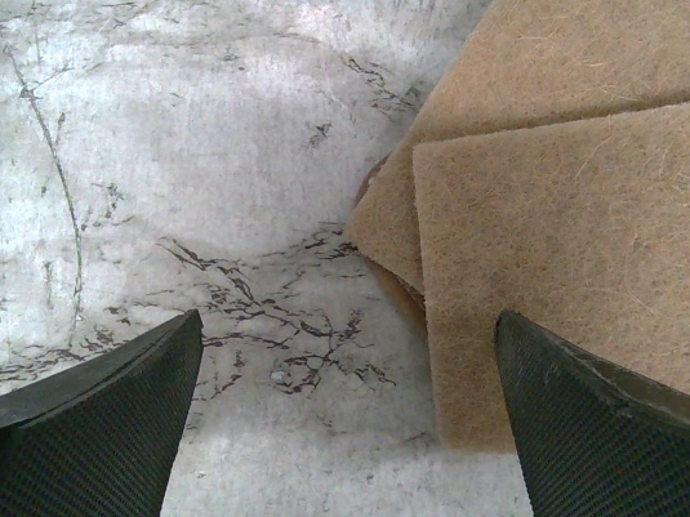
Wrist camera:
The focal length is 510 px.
What is the depth value of pixel (x=106, y=206)? [inches] Leave out the unit. Answer: 7.5
So which is further, pixel (x=666, y=420) or pixel (x=119, y=502)? Answer: pixel (x=119, y=502)
Depth check: which is nearer the camera, pixel (x=136, y=366) or pixel (x=430, y=78)? Answer: pixel (x=136, y=366)
Let me know the depth of pixel (x=595, y=177). [inches] Leave out the unit. Answer: 5.7
Please report the distance between the lens and pixel (x=538, y=186). [inches] Leave out the unit. Answer: 5.8
What's the 3D distance pixel (x=595, y=177) to pixel (x=136, y=366)? [inches] Leave out the unit. Answer: 5.1
Estimate how far pixel (x=666, y=420) lies from pixel (x=538, y=186) in the physical scene. [inches] Leave out the unit. Answer: 3.5
